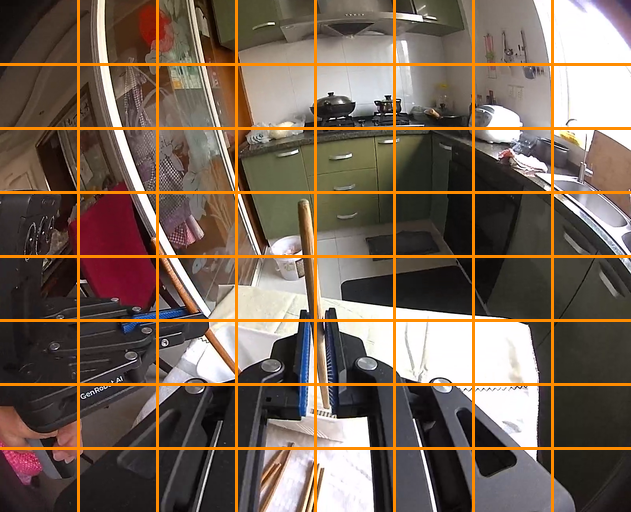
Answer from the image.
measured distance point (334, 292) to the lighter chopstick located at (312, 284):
1319 millimeters
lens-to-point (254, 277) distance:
1572 millimeters
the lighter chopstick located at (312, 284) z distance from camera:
117 millimeters
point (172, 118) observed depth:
748 millimeters
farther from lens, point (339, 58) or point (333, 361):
point (339, 58)
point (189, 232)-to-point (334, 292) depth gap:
532 millimeters
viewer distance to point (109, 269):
715 millimeters
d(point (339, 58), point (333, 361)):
2088 millimeters
